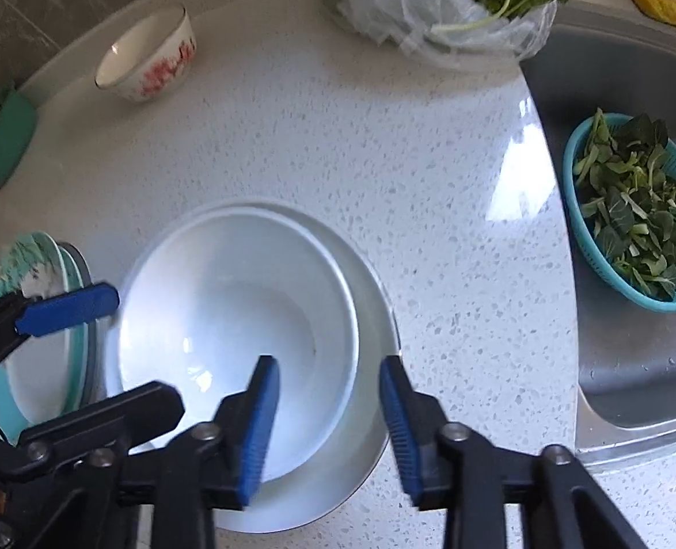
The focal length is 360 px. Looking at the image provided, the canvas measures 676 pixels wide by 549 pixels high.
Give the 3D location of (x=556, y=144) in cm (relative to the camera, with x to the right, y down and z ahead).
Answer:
(30.1, -17.9, 38.9)

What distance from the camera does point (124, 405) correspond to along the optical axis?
0.303 ft

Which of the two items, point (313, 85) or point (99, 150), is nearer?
point (313, 85)

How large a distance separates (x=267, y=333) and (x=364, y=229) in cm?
9.4

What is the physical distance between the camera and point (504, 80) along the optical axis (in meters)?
0.219

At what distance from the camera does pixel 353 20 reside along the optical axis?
0.734ft

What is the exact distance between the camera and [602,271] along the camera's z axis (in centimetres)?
30.2

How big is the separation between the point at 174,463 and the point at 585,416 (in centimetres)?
23.9

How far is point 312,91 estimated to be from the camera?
0.254 metres

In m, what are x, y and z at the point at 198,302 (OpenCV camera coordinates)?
(-0.068, 0.014, 0.160)

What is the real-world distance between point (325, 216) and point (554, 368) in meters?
0.169

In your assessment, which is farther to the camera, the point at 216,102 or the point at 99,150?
the point at 99,150

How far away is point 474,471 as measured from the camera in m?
0.061

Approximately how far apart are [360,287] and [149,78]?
0.291 metres

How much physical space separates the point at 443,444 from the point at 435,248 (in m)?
0.145

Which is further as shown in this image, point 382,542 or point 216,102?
point 216,102

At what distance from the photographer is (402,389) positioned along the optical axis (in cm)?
9.6

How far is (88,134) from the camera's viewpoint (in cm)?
32.7

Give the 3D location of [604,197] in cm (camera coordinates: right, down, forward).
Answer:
(32.8, -9.4, 33.1)

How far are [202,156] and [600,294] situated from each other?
0.466 metres

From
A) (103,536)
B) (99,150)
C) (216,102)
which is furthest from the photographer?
(99,150)

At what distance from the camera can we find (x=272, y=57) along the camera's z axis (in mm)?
277

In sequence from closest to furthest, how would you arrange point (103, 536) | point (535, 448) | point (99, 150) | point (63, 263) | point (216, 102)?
point (103, 536), point (535, 448), point (63, 263), point (216, 102), point (99, 150)
